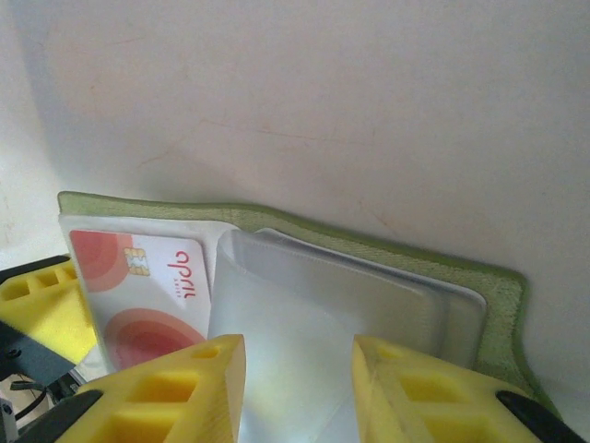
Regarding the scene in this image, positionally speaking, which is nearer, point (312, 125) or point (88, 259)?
point (312, 125)

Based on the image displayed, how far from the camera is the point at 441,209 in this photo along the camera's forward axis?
8.3 centimetres

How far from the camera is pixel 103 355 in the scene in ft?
0.524

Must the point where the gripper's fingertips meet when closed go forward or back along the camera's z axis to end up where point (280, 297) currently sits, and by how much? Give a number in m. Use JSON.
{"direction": "forward", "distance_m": 0.023}

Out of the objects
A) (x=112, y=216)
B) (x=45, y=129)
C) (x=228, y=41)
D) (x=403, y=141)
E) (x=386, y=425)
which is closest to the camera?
(x=386, y=425)

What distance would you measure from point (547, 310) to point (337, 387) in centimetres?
6.5

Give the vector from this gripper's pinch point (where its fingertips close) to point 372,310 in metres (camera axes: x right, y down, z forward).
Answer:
(0.020, -0.009, 0.005)

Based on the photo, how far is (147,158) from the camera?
0.156 meters

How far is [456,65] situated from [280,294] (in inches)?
3.14

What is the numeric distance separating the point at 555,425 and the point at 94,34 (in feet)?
0.631

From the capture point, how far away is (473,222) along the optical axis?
0.079m

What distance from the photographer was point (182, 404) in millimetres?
61

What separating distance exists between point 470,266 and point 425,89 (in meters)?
0.040

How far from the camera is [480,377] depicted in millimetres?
69

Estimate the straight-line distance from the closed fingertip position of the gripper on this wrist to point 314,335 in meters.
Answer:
0.021

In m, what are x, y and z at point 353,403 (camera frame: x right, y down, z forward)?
(0.019, 0.057, 0.113)

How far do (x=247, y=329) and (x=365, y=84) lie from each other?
0.292 ft

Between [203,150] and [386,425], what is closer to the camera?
[386,425]

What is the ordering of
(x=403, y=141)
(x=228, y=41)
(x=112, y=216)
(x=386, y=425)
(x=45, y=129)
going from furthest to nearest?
(x=45, y=129), (x=112, y=216), (x=228, y=41), (x=403, y=141), (x=386, y=425)

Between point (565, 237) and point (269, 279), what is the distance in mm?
79

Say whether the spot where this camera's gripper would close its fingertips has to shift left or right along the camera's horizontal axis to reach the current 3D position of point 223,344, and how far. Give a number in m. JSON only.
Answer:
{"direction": "left", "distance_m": 0.017}

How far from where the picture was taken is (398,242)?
0.304ft

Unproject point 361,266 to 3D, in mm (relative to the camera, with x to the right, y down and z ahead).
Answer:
(19, 12, 100)

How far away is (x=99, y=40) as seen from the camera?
0.151 metres

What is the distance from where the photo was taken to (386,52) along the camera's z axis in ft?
0.261

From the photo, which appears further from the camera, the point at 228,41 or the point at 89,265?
the point at 89,265

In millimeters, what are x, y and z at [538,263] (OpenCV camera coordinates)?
(50, 9, 74)
